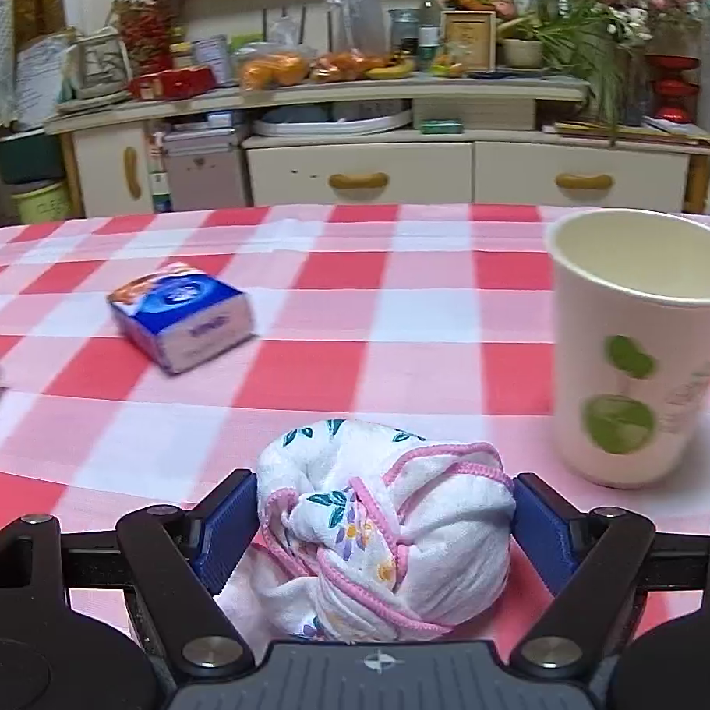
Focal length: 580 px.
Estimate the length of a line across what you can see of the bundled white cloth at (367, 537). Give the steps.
True size ~ 5.4 cm
Endpoints: (259, 528), (511, 549)
Apparent size = sqrt((511 - 259)**2 + (549 - 528)**2) = 253 px
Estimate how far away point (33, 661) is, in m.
0.05
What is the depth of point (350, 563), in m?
0.11
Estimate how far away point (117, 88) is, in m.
1.26
